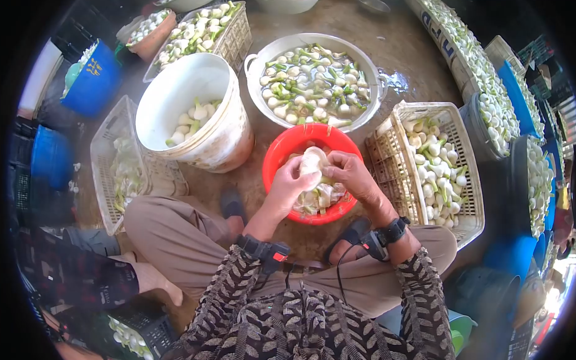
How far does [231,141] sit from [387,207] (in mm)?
448

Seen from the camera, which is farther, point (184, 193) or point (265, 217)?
point (184, 193)

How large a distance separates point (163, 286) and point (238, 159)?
67.1 cm

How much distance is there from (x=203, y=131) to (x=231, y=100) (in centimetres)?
10.6

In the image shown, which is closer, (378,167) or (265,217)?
(265,217)

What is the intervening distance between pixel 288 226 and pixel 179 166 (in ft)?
1.870

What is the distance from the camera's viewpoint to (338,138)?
546mm

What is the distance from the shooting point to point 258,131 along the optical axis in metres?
0.819

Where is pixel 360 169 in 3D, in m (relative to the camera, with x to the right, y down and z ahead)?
(0.130, -0.019, 0.324)

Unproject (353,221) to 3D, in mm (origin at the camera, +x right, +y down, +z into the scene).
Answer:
(250, 158, 681)

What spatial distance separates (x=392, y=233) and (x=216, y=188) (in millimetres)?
668

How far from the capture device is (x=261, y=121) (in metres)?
0.820

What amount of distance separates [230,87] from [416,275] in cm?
57.0

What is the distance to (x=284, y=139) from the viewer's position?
544 mm

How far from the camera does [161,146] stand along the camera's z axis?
521mm

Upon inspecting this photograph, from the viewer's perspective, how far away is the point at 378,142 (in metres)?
0.659

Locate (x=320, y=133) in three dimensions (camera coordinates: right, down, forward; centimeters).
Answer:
(9.5, -14.1, 55.2)

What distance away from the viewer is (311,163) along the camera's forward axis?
354 millimetres

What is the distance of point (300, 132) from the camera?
55.0 cm

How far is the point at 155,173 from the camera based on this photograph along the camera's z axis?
0.568 m

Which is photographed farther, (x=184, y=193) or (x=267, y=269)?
(x=184, y=193)
